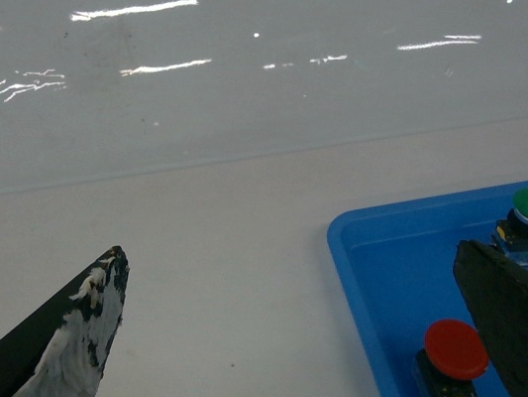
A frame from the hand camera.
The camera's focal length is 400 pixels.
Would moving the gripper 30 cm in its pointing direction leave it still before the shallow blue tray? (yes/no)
no

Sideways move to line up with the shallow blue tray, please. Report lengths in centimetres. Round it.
Should be 13 cm to the right.

